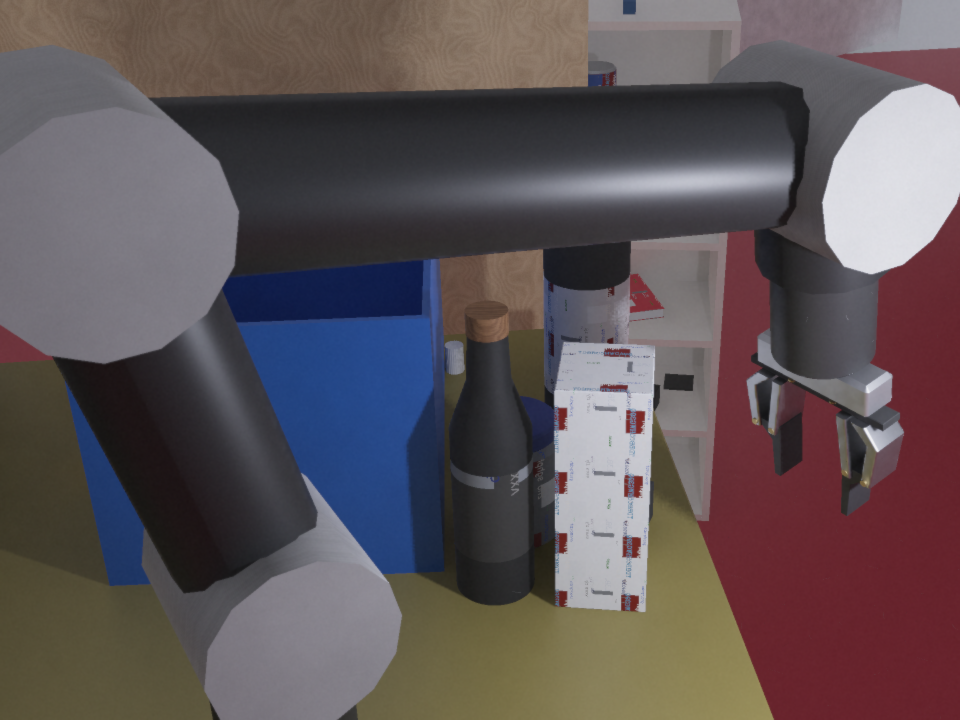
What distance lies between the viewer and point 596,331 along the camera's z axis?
107.9cm

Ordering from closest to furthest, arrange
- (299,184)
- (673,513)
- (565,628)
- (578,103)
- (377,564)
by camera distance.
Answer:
1. (299,184)
2. (578,103)
3. (565,628)
4. (377,564)
5. (673,513)

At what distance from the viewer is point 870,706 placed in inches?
81.46

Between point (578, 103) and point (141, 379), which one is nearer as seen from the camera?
point (141, 379)

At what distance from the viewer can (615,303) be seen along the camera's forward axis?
1.074m

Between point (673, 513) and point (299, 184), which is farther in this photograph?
point (673, 513)

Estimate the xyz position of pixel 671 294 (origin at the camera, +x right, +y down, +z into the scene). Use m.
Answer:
(0.389, -0.133, 2.531)

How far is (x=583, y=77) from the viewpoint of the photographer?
1527mm

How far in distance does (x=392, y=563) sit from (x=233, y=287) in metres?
0.417

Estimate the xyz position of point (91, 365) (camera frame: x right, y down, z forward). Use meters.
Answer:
(-0.166, 0.002, 0.532)

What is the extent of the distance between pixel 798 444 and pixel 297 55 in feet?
2.852

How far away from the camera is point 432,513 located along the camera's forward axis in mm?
943

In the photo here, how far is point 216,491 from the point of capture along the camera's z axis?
0.576 m

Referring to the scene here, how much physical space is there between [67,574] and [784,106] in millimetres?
659

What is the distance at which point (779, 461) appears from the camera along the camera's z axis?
0.864 metres

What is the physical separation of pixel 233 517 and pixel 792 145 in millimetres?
340

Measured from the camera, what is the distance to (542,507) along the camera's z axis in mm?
969

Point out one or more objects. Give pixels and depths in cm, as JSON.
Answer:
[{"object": "cap", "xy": [454, 357], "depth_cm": 123.9}, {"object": "bottle", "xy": [491, 468], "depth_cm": 87.4}]
